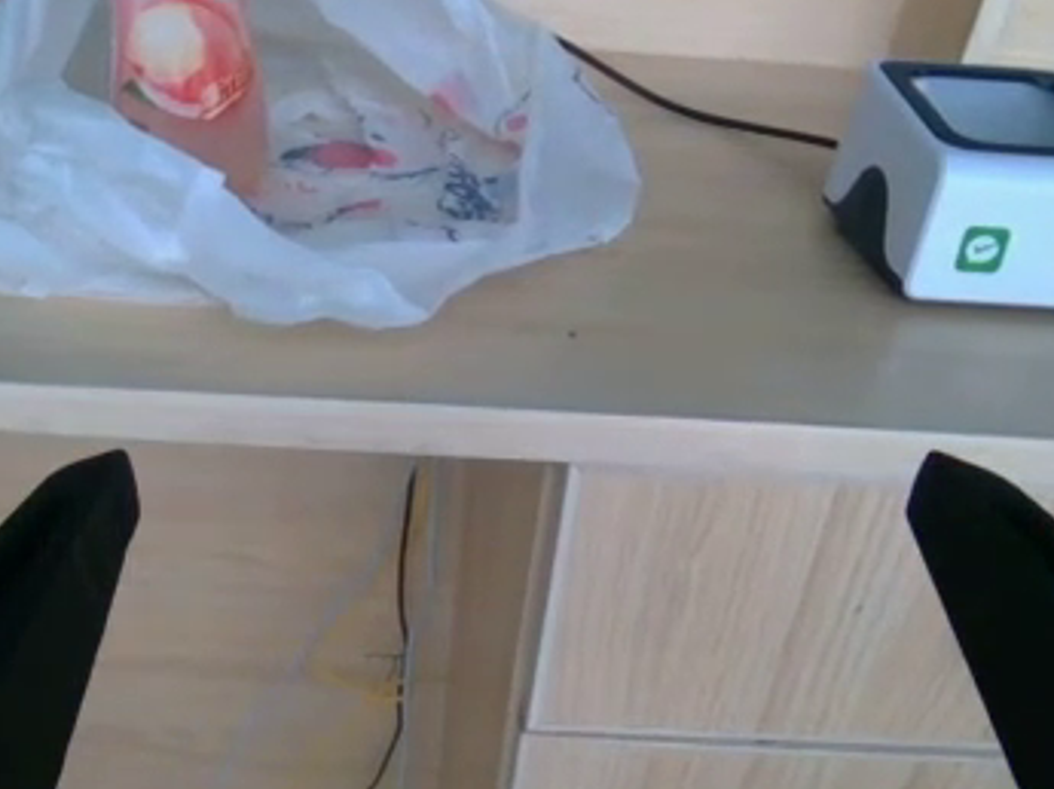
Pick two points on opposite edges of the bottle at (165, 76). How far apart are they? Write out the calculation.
True size ≈ 5.8 cm
Opposite edges: (113, 78), (257, 74)
Size in pixels = √((257 − 113)² + (78 − 74)²) = 144 px
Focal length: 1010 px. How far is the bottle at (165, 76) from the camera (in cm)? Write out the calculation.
Depth = focal length × true size ÷ size in pixels = 1010 × 5.8 ÷ 144 = 40.7 cm
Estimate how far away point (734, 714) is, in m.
0.408
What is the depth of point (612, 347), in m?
0.357
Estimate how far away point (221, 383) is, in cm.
32.2
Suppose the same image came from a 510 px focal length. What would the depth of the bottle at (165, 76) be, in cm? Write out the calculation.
Depth = focal length × true size ÷ size in pixels = 510 × 5.8 ÷ 144 = 20.5 cm
